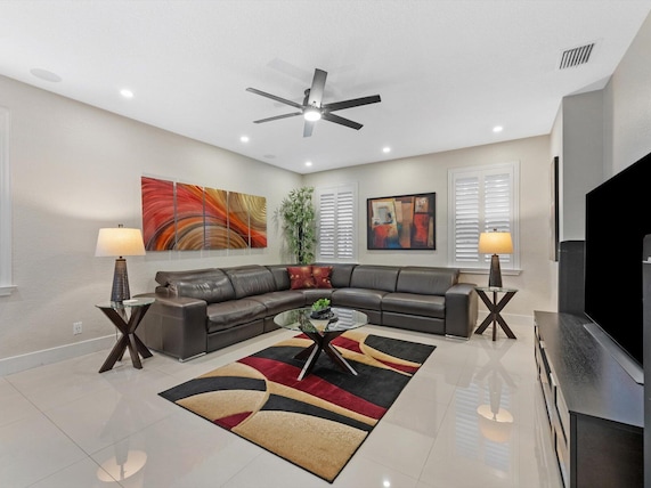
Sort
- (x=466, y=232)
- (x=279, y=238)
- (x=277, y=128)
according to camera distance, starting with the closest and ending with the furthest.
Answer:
(x=277, y=128) → (x=466, y=232) → (x=279, y=238)

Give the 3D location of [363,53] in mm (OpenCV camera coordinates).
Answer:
(313, -1581, 2405)

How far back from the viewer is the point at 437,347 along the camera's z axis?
11.6ft

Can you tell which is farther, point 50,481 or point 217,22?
point 217,22

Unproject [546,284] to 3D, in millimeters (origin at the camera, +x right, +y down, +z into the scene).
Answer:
(3240, 593, 4224)

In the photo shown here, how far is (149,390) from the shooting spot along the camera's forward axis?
8.36 ft

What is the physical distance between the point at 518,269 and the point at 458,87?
9.64 feet

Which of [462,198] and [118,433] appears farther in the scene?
[462,198]

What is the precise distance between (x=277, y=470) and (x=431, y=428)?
107 cm

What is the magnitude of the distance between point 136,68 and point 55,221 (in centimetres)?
186

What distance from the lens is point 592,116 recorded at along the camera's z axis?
116 inches

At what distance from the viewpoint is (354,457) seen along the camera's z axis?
1.75 m

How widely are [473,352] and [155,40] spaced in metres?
4.31

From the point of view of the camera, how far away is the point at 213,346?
11.2 feet

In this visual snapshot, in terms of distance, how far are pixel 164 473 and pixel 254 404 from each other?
30.0 inches

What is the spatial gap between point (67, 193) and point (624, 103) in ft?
17.8

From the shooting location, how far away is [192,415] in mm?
2174

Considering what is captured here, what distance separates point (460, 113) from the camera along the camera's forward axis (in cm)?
355

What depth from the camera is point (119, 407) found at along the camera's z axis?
90.1 inches

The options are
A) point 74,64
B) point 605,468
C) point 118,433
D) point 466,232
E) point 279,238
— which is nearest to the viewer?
point 605,468

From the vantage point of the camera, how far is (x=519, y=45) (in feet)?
7.53

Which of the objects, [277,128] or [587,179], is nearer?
[587,179]

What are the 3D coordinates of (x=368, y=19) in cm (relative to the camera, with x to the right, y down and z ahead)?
(31, -158, 205)
